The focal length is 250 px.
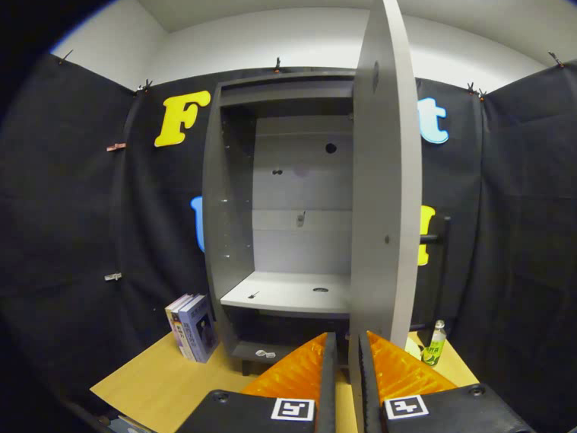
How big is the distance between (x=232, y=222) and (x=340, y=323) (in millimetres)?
498

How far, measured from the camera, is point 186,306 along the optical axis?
26.20 inches

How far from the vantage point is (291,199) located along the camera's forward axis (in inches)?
32.28

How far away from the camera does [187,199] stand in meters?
0.986

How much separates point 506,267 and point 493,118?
77.5 centimetres

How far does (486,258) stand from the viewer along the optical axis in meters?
0.804

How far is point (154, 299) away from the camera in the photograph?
1001 millimetres

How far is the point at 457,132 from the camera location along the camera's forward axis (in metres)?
0.860

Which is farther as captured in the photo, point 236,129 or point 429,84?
point 429,84

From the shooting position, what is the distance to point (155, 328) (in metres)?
0.993

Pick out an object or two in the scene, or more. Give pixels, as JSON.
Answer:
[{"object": "cabinet door", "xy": [385, 173]}, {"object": "black cloth wall", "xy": [575, 211]}, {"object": "table", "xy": [158, 386]}]

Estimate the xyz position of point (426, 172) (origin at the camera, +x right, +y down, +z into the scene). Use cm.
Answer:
(55.9, -21.9, 90.0)

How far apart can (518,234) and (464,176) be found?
377 millimetres

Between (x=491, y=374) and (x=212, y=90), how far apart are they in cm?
192.3

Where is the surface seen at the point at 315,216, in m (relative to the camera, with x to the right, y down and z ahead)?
(0.086, 0.000, 0.808)

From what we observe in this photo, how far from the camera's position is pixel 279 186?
2.706 feet

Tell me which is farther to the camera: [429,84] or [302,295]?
[429,84]

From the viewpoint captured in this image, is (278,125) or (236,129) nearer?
(236,129)
